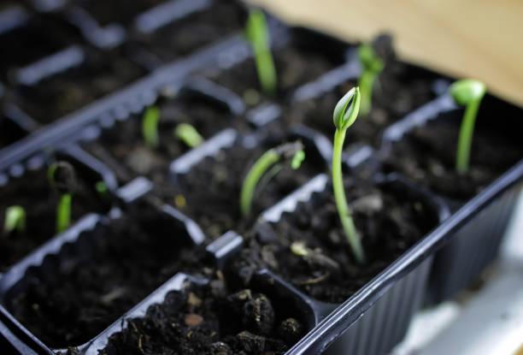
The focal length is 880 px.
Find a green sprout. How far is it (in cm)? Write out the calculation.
Pixel: (341, 124)
Edge pixels: (344, 95), (358, 261)
Size in pixels = √((358 − 344)² + (261 − 95)²) = 167 px
Physical size ≈ 4.2 cm
Distance = focal length × physical size ÷ size in pixels = 880 × 4.2 ÷ 167 = 22.1 cm
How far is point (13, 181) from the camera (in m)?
0.28
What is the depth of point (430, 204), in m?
0.25
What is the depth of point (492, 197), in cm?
24.4
